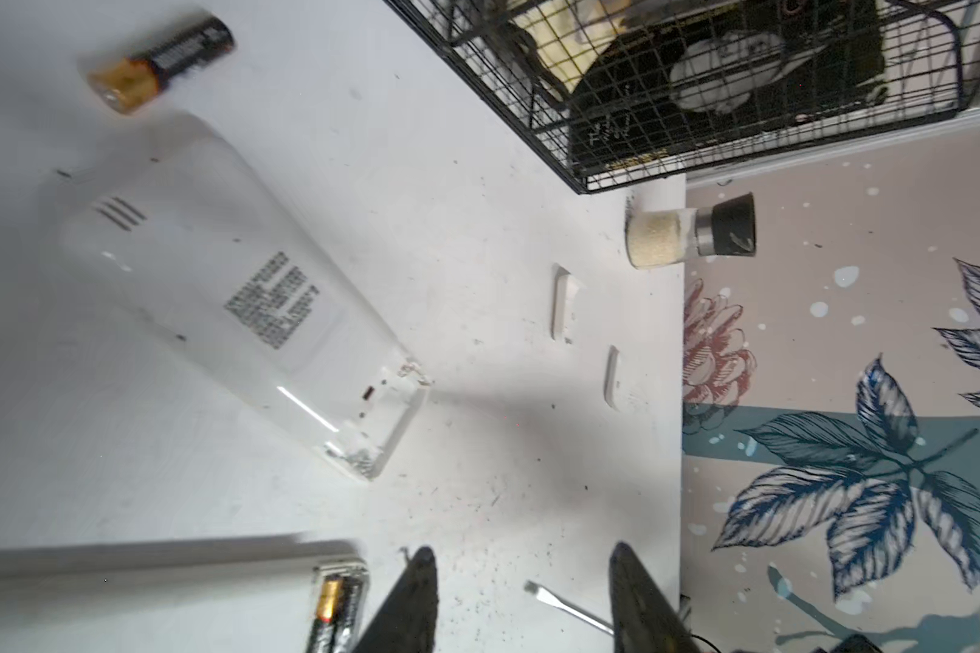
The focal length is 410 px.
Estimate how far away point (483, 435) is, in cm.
25.5
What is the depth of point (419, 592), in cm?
7.9
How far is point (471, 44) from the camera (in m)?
0.25
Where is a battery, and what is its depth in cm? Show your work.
Pixel: (137, 79)
Edges: (101, 97), (231, 35)
Apparent size = √((231 − 101)² + (97 − 35)²) = 144 px
Physical size ≈ 4.2 cm
Depth = focal length × physical size / apparent size = 410 × 4.2 / 144 = 12.0 cm
